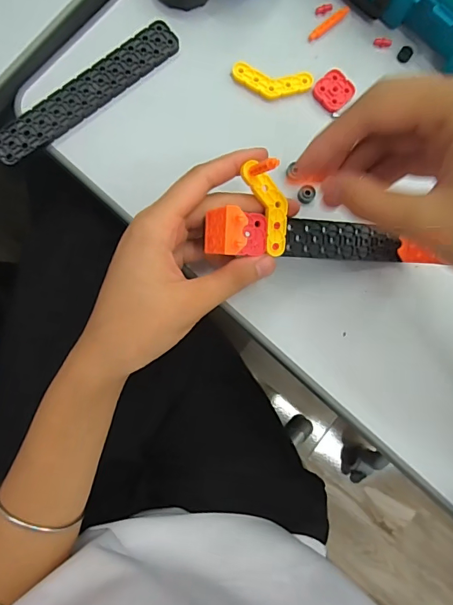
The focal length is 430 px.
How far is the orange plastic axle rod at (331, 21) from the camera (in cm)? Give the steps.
Edge pixels: (308, 40), (349, 7)
Actual span ≈ 3.9 cm
Span in pixels = √((349 − 308)² + (40 − 7)²) = 53 px
Distance from the camera = focal length × actual span / span in pixels = 430 × 3.9 / 53 = 31.6 cm
